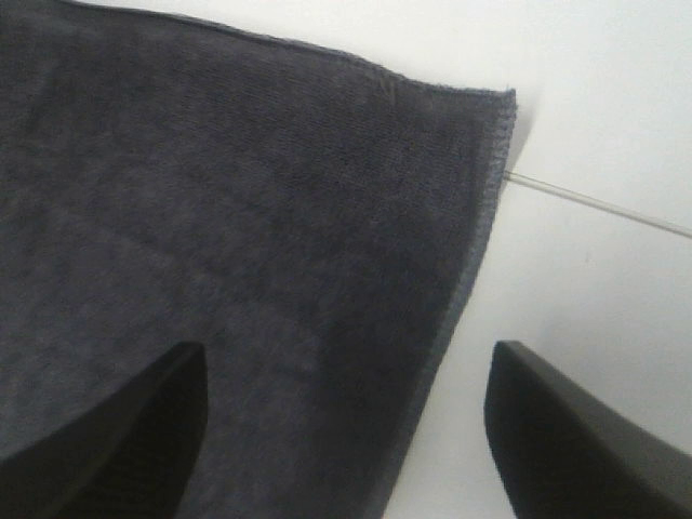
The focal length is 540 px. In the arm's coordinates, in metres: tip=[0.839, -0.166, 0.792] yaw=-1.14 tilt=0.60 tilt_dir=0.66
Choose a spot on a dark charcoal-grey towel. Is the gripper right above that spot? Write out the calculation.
Dark charcoal-grey towel: pixel (275, 202)
Spot straight below the gripper: (370, 373)
Offset right in the picture ≈ -0.034 m
Offset up in the picture ≈ 0.062 m
Picture right, in the arm's axes = (cos(yaw), sin(yaw)) = (cos(-1.14), sin(-1.14)) = (0.418, -0.909)
Picture up, in the arm's axes = (-sin(yaw), cos(yaw)) = (0.909, 0.418)
Move = offset right · picture right + offset up · picture up = -0.034 · (0.418, -0.909) + 0.062 · (0.909, 0.418) = (0.042, 0.057) m
New position = tip + move = (0.839, -0.166) + (0.042, 0.057) = (0.881, -0.109) m
Length of the move = √(0.042² + 0.057²) = 0.071 m
Lined up (within 0.02 m)? 0.071 ≥ 0.02, so no
